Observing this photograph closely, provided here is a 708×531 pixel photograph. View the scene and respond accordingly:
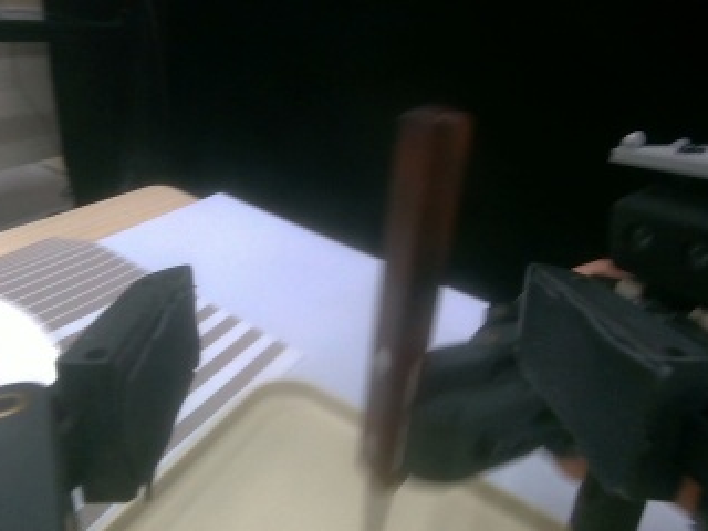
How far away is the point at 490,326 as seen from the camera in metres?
0.180

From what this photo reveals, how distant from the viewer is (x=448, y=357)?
15.0 cm

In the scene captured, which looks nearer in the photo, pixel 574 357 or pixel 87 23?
pixel 574 357

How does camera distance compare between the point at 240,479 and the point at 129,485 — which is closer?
the point at 129,485

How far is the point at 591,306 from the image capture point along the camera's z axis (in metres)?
0.087

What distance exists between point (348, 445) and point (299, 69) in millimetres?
668

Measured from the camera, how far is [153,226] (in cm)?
47.3

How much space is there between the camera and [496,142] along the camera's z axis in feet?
2.178

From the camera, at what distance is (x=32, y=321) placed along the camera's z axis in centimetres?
27.8

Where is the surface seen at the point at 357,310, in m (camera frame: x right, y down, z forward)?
(0.002, 0.040, 0.423)

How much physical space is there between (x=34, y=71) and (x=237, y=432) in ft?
4.949

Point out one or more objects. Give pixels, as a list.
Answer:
- handle (412, 275)

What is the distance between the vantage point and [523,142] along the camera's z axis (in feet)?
2.124

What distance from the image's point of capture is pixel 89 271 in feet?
1.280

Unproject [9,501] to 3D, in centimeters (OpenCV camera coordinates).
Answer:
(-3.6, 2.5, 4.7)

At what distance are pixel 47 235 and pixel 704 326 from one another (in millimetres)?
510

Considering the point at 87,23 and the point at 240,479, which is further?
the point at 87,23

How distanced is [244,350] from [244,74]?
0.668m
